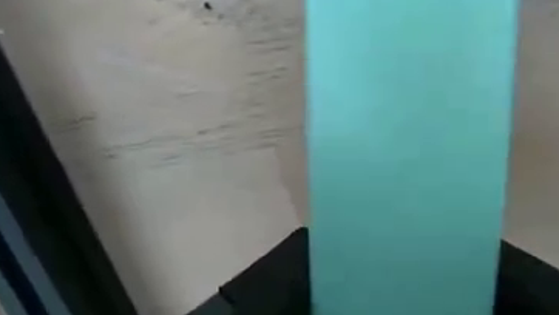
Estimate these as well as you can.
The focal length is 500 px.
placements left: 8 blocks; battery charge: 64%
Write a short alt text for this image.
A plain rectangular object seen up close against a pale, marked surface.

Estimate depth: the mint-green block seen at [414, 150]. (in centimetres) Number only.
8.0

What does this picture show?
A close, slightly blurry view of a mint-green rectangular object in front of a pale, scuffed surface, with dark parts near the edges.

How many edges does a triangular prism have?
Nine edges

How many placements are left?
There are 8 blocks left to place.

